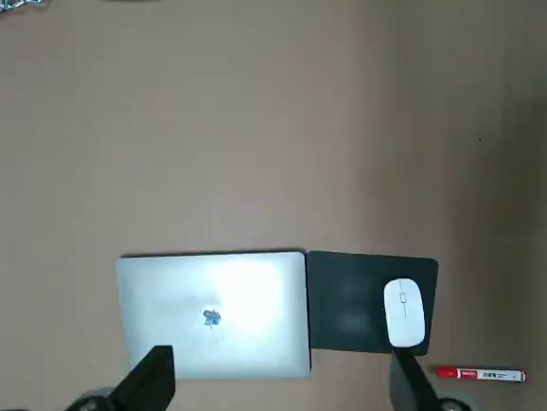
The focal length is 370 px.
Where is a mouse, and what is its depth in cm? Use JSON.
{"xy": [404, 312], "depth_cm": 56.5}
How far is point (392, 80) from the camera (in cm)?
53.9
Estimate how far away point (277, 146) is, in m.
0.560
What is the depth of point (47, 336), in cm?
62.2
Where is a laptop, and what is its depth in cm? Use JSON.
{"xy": [230, 312], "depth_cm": 59.1}
